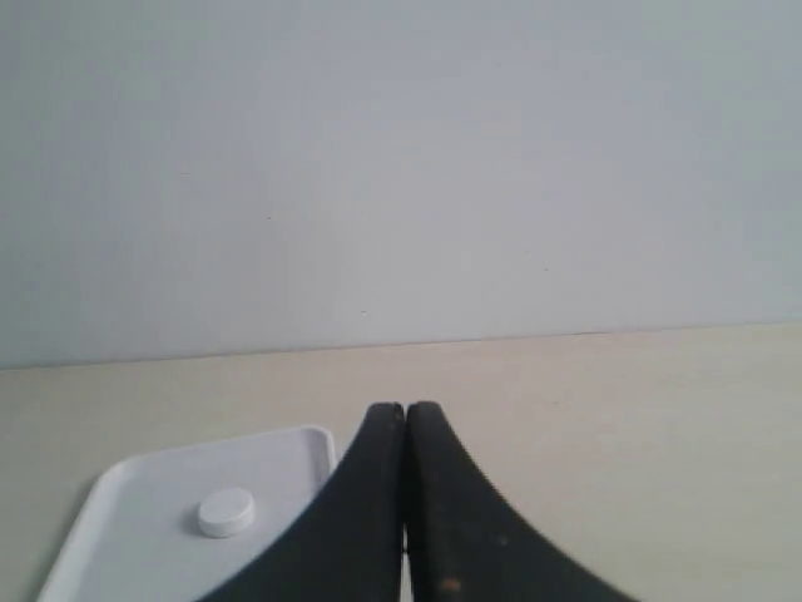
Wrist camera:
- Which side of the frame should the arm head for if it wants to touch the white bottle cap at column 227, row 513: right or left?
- left
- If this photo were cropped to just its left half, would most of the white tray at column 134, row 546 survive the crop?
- yes
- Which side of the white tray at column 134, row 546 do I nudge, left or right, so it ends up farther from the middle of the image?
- right
